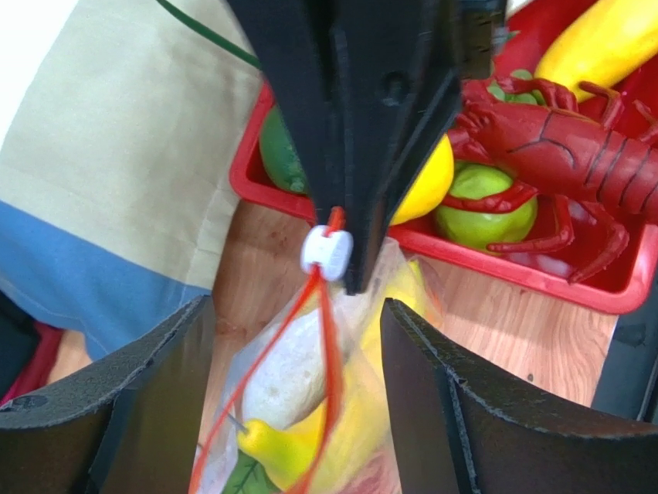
### Which of the point at x=10, y=257 and the zip-top bag at x=293, y=376 is at the front, depth-wise?
the zip-top bag at x=293, y=376

### camera to the point at x=267, y=53 distance pls
roughly 125 millimeters

### Which is further off, the point at x=245, y=325 or the point at x=82, y=152?
the point at x=245, y=325

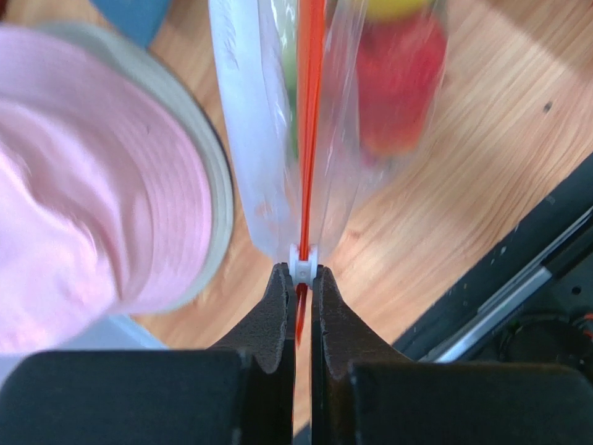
### Which of the white slider at x=302, y=264 and the point at x=196, y=341 is at the front, depth-wise?
the white slider at x=302, y=264

### camera to the point at x=482, y=27 distance pls
roughly 269 millimeters

### Which is further off, the point at x=357, y=346 or the point at x=548, y=324?
the point at x=548, y=324

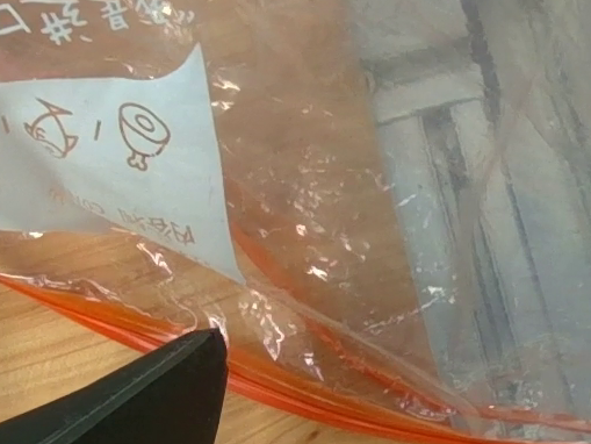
### camera to the point at x=518, y=424 distance pls
roughly 172 millimeters

